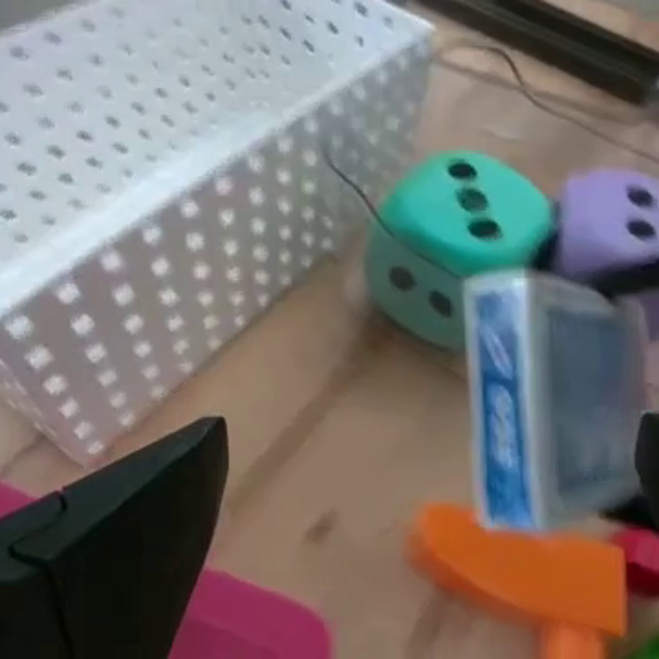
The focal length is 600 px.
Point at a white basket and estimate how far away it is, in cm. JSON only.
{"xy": [74, 185], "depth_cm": 35.8}
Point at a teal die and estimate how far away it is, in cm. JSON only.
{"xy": [464, 227], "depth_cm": 30.1}
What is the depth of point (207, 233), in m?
0.27
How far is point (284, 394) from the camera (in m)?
0.33
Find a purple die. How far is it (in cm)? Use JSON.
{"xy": [630, 220], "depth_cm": 32.4}
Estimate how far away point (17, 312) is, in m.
0.20
